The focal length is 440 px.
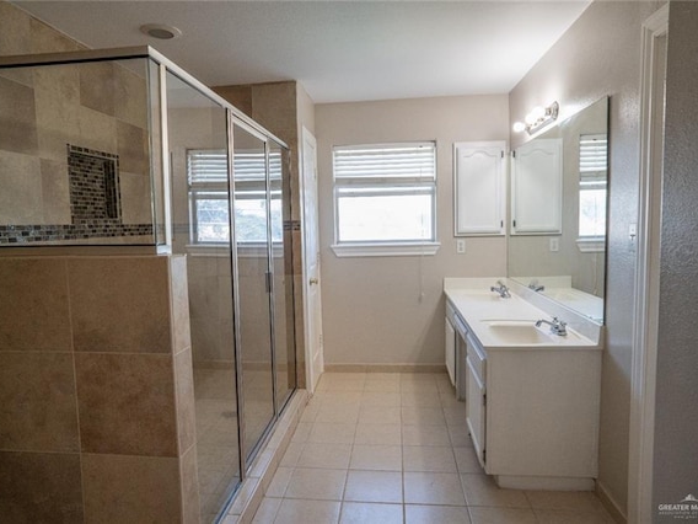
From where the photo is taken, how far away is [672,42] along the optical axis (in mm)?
1559

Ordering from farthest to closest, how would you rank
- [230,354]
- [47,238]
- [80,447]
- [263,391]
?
[263,391] → [230,354] → [47,238] → [80,447]

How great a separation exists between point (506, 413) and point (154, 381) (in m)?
1.75

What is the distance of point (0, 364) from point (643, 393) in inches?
98.1

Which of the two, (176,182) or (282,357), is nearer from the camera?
(176,182)

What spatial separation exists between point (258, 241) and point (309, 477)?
1.43 m

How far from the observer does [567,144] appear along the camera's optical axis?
263 cm

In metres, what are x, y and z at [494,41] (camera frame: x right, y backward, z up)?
(0.88, -2.68, 1.34)

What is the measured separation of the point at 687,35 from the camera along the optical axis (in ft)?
4.81

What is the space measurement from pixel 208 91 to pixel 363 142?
83.2 inches

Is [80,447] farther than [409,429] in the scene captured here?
No

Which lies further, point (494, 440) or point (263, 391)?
point (263, 391)

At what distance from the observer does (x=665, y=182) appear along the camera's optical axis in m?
1.67

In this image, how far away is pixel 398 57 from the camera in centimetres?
286

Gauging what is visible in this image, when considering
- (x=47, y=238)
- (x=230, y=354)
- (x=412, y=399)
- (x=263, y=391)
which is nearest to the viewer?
(x=47, y=238)

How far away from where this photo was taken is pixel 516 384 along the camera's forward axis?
229 centimetres

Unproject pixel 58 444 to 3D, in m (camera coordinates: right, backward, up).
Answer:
(-1.05, -1.54, -0.66)

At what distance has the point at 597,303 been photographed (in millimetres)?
2252

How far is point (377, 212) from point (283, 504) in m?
2.53

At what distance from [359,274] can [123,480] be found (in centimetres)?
274

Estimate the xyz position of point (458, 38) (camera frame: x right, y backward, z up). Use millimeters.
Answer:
(648, -2602, 1320)

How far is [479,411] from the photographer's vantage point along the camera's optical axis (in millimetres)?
2419

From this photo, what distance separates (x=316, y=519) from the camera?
6.99 feet
